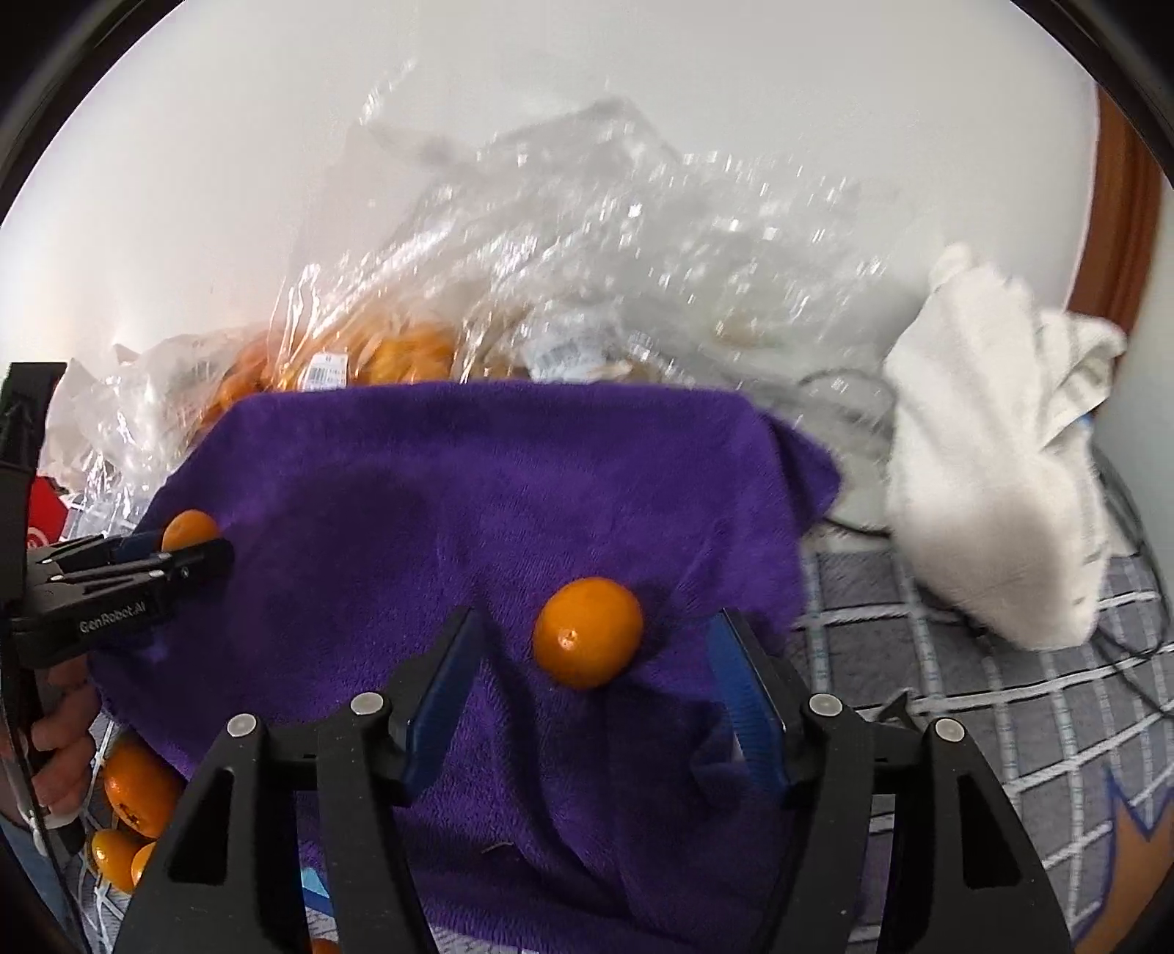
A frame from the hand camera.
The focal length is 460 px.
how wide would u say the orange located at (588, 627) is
1.2 inches
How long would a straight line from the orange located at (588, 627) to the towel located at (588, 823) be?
2.3 inches
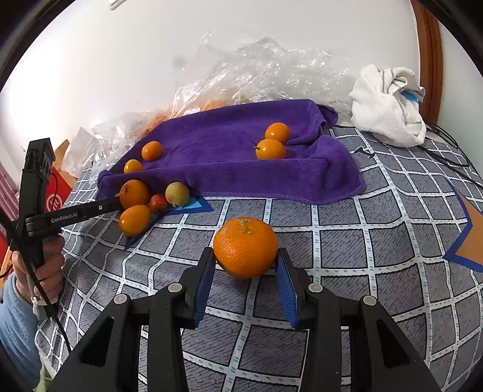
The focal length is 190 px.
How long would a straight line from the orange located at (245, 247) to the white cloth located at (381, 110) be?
9.8 inches
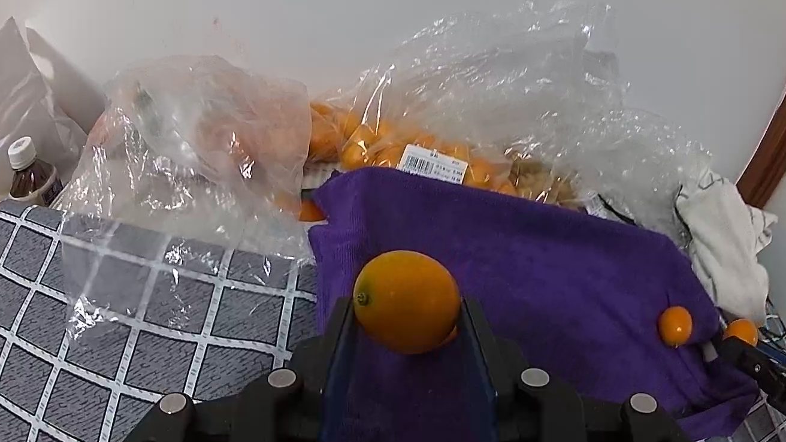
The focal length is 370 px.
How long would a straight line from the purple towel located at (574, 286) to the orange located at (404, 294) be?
8.7 inches
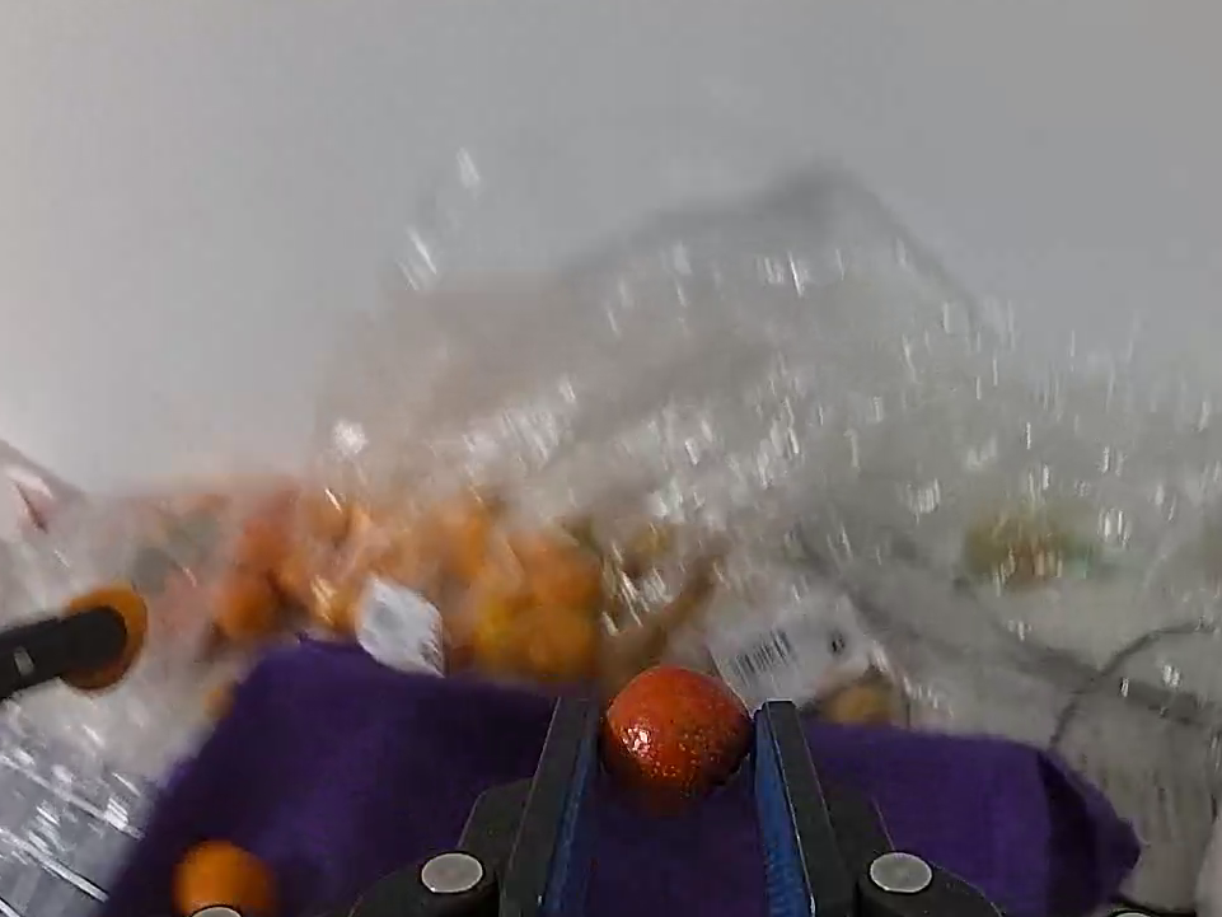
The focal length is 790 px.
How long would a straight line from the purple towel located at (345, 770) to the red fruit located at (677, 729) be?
10.0 inches
